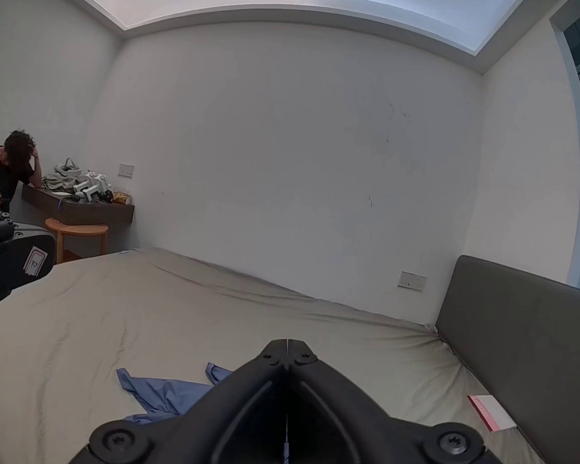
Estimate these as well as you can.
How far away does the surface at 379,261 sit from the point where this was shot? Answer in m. It's roughly 1.389 meters from the lens.
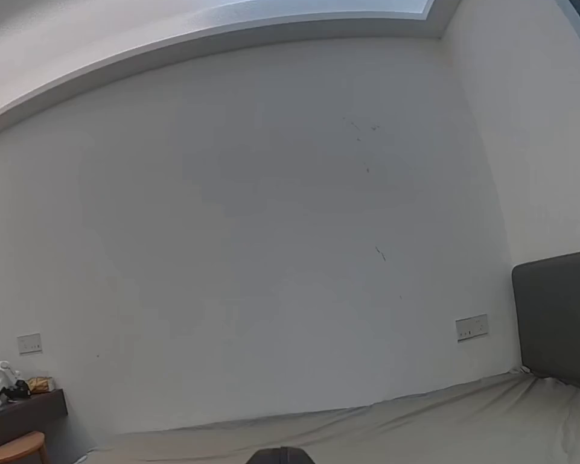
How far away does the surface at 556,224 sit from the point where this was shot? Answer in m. It's roughly 1.163 meters from the lens.
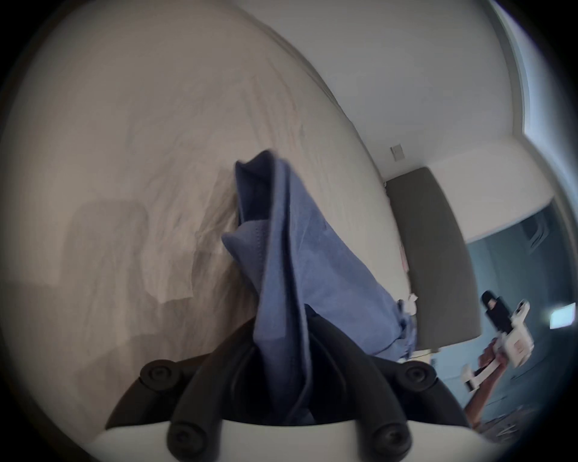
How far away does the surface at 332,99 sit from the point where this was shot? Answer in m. It's roughly 0.847 meters from the lens.
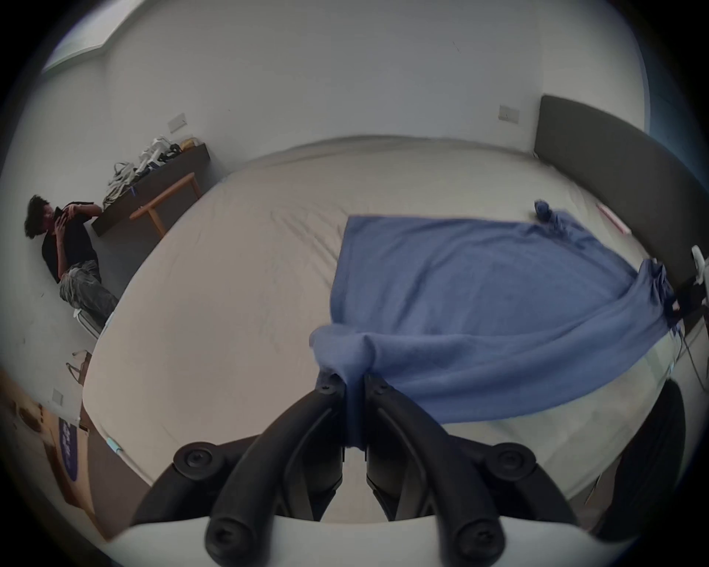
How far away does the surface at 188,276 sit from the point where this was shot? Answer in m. It's roughly 0.369 meters from the lens.
